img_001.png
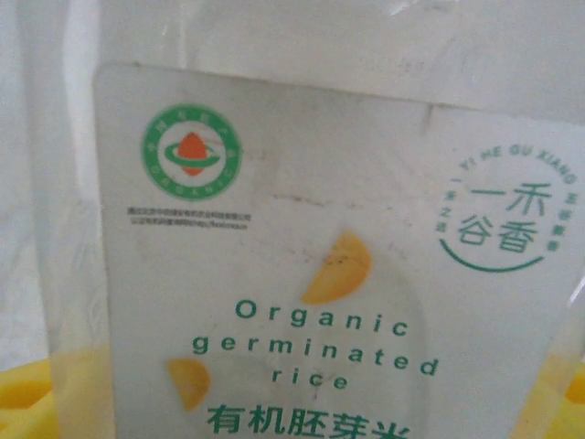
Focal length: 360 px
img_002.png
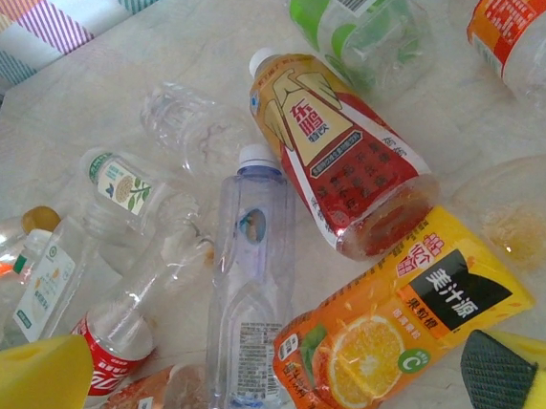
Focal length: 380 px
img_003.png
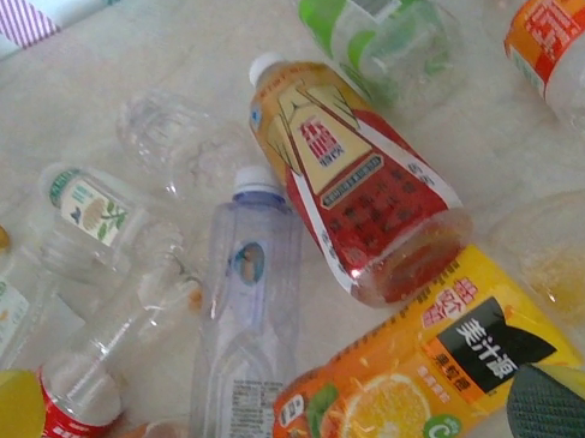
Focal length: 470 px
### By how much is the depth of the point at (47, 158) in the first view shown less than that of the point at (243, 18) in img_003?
24.8 centimetres.

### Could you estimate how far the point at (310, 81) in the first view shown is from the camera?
15.1 centimetres.

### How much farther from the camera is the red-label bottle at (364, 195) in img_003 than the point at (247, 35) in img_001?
7.1 centimetres.

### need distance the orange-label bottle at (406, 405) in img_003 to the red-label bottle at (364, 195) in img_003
9.1 centimetres.

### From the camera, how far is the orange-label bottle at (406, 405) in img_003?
18.9 centimetres.

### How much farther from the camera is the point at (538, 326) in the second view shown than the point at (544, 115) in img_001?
4.3 centimetres.

